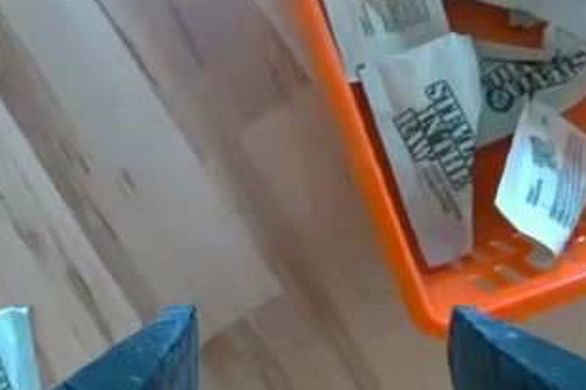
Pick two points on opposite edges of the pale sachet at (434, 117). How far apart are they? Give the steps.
True span ≈ 5.6 cm
Edges: (412, 50), (473, 233)
Span in the image = √((473 − 412)² + (233 − 50)²) = 193 px
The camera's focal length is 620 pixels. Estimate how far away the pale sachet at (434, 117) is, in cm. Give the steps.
Depth = focal length × true span / span in the image = 620 × 5.6 / 193 = 18.0 cm
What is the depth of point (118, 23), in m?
0.20
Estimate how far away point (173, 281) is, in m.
0.20
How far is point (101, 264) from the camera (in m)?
0.20
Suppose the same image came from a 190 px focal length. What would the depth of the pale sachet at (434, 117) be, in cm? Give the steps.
Depth = focal length × true span / span in the image = 190 × 5.6 / 193 = 5.5 cm
